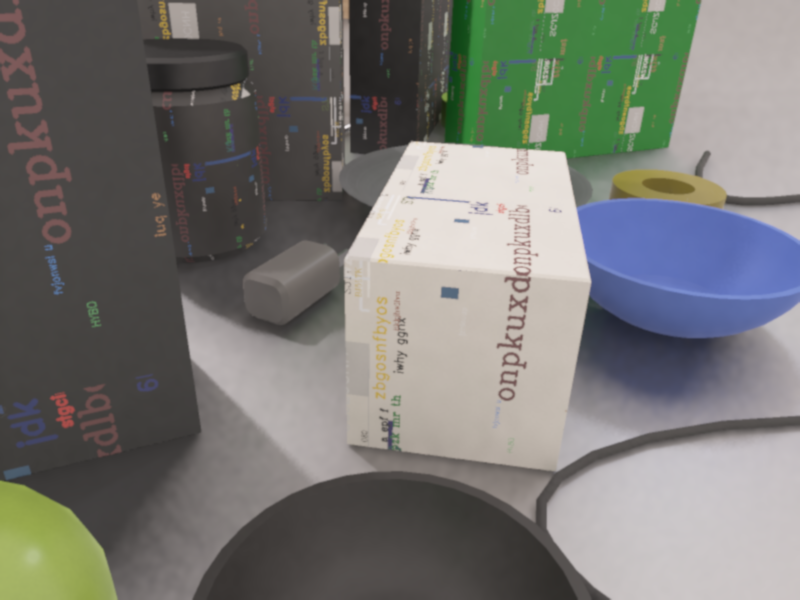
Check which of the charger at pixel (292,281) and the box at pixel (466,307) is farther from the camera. Between the charger at pixel (292,281) and the box at pixel (466,307), the one lying at greater depth is the charger.
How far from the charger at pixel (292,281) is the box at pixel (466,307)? The 3D distance between the box at pixel (466,307) and the charger at pixel (292,281) comes to 11 centimetres.
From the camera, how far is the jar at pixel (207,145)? The range from the camera to the jar at pixel (207,145) is 31 centimetres.
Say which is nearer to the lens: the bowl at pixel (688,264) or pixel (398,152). Of pixel (398,152) and the bowl at pixel (688,264), the one nearer the lens is the bowl at pixel (688,264).
